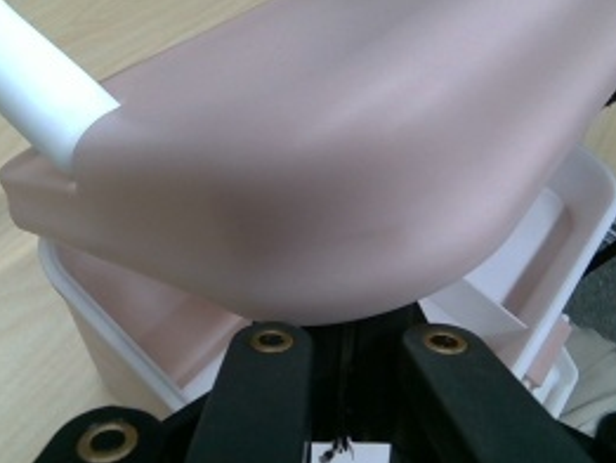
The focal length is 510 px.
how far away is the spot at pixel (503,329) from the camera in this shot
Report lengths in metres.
The depth is 0.201m.
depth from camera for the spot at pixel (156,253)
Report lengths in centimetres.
Close to 9.5cm.
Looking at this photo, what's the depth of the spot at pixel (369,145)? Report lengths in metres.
0.073m or so.
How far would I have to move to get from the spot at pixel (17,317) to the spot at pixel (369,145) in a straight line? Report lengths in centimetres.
Just about 27.3cm.
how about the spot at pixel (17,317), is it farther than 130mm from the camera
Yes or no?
yes
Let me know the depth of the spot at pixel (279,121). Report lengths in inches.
About 2.9in from the camera.
